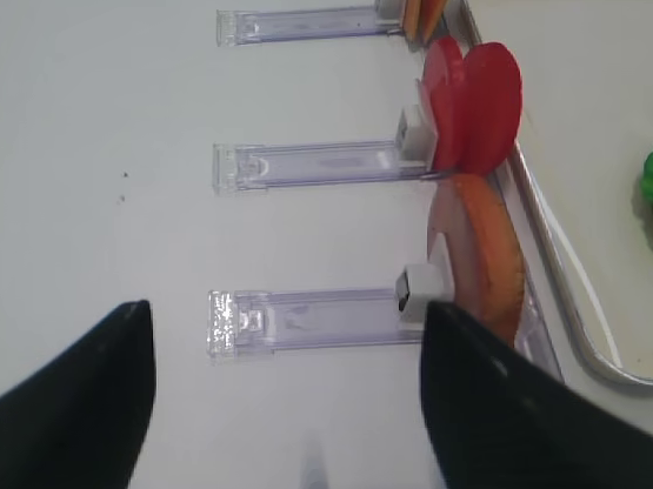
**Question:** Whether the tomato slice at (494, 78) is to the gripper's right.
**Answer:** Yes.

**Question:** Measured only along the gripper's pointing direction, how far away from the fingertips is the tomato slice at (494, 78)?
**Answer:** 22.8 centimetres.

